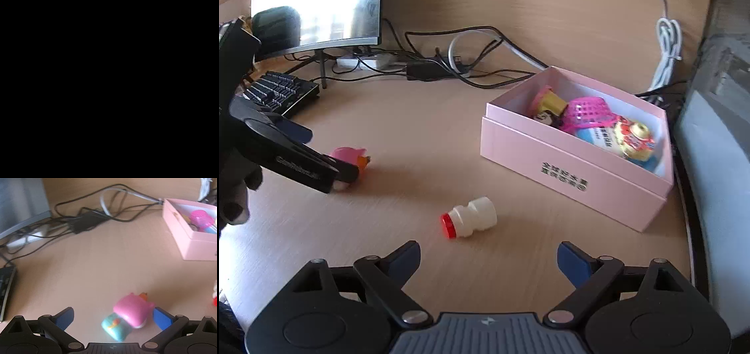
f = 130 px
The range from the camera to the desk at 95,266 is 25.6 centimetres.
The range from the camera to the spot at pixel 176,296 is 18.1 centimetres.
Measured from the camera, the farther of the spot at pixel 127,227 and the spot at pixel 59,303 is the spot at pixel 127,227.
In camera coordinates, the spot at pixel 67,279 has a depth of 24.4 centimetres.
The spot at pixel 152,229 sits deeper in the scene than the spot at pixel 23,277, by 4.7 centimetres.
The distance from the camera to the spot at pixel 207,241 comes out to 18.7 centimetres.
Going straight from the spot at pixel 23,277 to the desk at 95,266 covers 18.9 centimetres.
The actual distance between the spot at pixel 207,241 and the spot at pixel 176,296 is close to 12.2 centimetres.
